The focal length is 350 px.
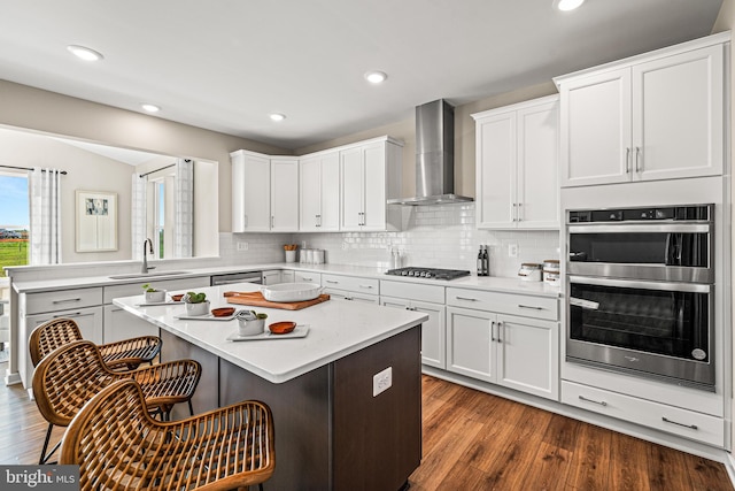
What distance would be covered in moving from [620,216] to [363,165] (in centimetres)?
265

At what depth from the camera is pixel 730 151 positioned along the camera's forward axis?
1933mm

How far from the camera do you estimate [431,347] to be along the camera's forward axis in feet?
10.6

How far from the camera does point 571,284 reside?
2.45 meters

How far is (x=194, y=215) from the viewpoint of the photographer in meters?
5.00

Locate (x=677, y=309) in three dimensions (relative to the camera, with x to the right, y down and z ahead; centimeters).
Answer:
(184, 38, 208)

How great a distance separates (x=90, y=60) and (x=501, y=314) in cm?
372

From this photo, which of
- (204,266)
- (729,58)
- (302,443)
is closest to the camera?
(302,443)

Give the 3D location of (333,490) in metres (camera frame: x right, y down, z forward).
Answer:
(-0.13, 0.94, 1.34)

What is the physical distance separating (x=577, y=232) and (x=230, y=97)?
128 inches

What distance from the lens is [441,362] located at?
3156 mm

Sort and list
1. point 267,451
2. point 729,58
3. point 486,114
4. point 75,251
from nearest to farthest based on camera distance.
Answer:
point 267,451, point 729,58, point 486,114, point 75,251

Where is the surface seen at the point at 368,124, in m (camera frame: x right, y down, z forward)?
(0.01, -1.48, 4.29)

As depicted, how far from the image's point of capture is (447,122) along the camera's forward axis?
356 centimetres

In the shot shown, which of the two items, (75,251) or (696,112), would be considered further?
(75,251)

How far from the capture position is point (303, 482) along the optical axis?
1.42m

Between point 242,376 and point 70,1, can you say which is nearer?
point 242,376

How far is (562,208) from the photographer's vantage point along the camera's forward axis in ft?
8.17

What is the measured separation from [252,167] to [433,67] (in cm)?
276

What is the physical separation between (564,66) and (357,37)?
1693mm

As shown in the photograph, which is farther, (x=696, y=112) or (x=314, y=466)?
(x=696, y=112)

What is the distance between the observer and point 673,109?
6.89 ft

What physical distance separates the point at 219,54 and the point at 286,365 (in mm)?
2481
